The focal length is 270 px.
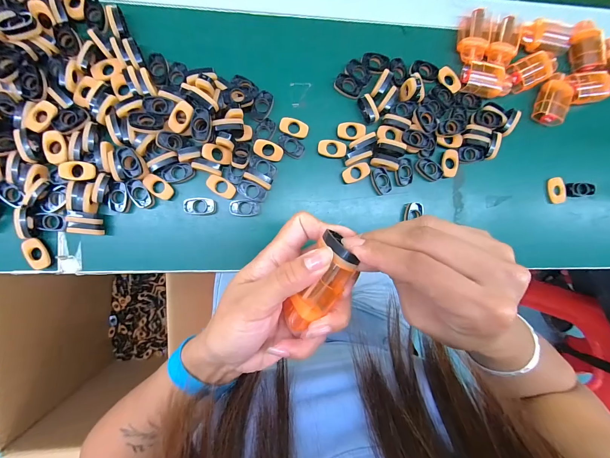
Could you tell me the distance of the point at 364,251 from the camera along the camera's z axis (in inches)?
6.19

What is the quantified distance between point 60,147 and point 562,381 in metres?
0.547

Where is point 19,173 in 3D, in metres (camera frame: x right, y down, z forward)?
(-0.289, -0.056, 0.277)

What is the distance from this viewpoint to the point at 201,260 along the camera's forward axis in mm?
315

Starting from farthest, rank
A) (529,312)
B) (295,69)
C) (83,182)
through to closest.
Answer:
(529,312) → (295,69) → (83,182)

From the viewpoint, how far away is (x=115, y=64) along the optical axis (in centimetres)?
29.3

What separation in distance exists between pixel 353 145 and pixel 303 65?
0.369 feet

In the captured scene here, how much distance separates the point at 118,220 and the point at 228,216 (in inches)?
4.65

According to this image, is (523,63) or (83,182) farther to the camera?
(523,63)

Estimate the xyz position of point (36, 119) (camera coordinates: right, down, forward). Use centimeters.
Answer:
(-27.3, -11.1, 27.8)

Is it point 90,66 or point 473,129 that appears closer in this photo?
point 90,66

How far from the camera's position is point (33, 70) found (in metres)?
0.278

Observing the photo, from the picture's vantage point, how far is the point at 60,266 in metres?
0.296

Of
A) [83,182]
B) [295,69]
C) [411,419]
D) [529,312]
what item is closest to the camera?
[411,419]

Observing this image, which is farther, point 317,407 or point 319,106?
point 319,106

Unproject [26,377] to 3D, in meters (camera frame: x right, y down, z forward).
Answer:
(-0.626, 0.334, 0.617)

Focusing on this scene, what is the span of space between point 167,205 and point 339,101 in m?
0.234

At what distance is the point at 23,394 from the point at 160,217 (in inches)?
26.46

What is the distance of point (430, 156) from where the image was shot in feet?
1.087

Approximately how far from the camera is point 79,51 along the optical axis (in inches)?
11.14

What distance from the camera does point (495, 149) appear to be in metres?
0.324

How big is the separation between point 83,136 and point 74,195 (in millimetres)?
63

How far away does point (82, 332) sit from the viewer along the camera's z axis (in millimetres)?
776
